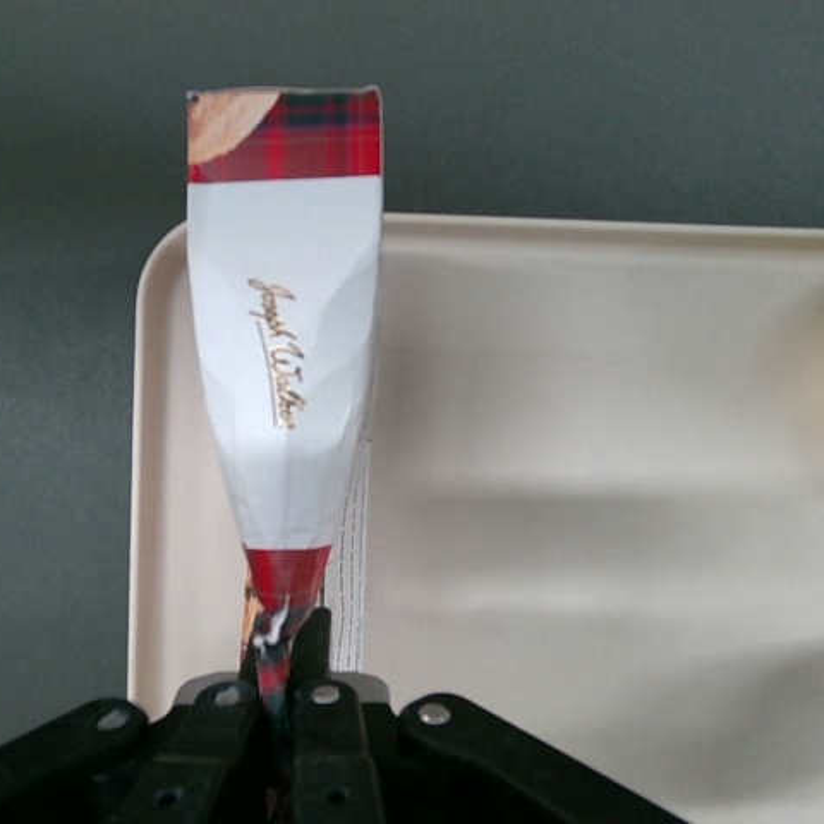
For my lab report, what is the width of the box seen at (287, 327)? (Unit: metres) around 0.030 m
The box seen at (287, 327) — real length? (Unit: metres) around 0.109 m
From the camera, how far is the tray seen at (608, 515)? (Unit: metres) around 0.251 m
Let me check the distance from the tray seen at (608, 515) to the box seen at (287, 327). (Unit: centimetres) around 18.1 cm
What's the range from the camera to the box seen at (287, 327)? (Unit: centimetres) around 11.9 cm
